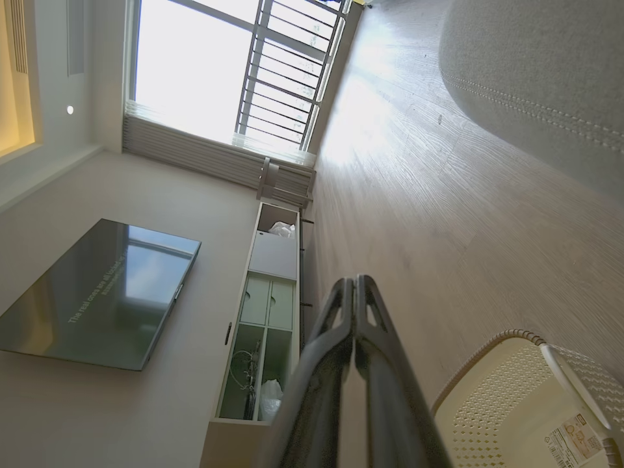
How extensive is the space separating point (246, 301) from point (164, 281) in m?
0.651

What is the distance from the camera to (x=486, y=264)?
0.686 metres

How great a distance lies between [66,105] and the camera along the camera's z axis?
3.138 m

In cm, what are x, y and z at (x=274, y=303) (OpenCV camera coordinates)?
(-20.7, 39.7, 188.4)

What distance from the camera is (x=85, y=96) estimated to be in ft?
10.911

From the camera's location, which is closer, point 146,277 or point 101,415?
point 101,415

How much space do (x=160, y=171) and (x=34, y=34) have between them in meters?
1.384

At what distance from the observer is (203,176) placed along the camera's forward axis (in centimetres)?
364.7

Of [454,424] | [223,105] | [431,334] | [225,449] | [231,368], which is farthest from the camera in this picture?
[223,105]

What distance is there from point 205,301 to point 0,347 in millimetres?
965

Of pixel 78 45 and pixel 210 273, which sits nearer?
pixel 210 273

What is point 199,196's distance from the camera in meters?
3.284

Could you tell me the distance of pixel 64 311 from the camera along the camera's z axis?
1.832 m

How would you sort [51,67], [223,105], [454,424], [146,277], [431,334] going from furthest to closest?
[223,105] → [51,67] → [146,277] → [431,334] → [454,424]

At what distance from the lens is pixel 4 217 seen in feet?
8.159

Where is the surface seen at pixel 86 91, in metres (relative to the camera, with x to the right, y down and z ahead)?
(-2.160, -1.378, 3.324)

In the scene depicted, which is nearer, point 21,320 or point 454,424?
point 454,424

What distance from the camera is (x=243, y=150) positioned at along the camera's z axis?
11.484 feet

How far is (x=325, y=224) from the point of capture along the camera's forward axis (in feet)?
7.988

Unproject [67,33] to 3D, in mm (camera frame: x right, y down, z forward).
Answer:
(-2066, -1701, 2895)

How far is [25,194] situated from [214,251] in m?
1.492

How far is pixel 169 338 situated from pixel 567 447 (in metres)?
1.927

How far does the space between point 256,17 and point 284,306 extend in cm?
289.7
